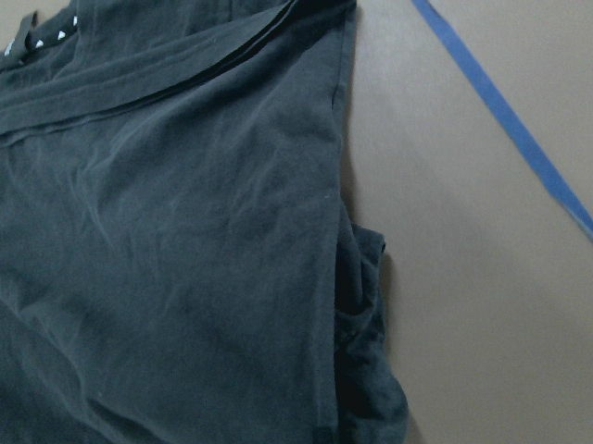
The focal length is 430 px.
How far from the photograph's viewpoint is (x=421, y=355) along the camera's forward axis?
0.23 metres

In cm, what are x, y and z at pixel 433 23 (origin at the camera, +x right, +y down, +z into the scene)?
(8.2, -12.0, 25.9)

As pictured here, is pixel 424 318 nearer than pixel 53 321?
Yes

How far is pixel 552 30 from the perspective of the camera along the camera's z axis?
237mm

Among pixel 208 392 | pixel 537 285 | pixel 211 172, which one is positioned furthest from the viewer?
pixel 211 172

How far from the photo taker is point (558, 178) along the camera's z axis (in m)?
0.22

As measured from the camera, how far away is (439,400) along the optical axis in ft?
0.73

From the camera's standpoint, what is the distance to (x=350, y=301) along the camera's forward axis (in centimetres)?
23.7

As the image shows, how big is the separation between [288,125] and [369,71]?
6.0cm

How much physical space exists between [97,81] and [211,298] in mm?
199

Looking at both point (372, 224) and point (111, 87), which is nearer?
point (372, 224)

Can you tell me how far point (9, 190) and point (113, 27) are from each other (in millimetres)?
156

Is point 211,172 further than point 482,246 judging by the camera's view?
Yes

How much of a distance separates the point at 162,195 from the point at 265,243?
3.35 inches

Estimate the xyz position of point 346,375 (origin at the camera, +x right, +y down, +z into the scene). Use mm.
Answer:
(26, 84, 233)

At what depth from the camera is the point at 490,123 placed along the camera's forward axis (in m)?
0.24

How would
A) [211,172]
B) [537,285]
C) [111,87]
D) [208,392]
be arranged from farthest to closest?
[111,87], [211,172], [208,392], [537,285]

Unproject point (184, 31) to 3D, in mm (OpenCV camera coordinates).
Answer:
(-83, -139, 315)

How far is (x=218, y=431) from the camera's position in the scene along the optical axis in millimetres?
241

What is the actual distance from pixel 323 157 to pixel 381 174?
0.120ft

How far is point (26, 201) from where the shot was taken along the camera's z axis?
1.111ft

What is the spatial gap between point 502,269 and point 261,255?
13.3cm

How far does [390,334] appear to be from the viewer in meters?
0.23
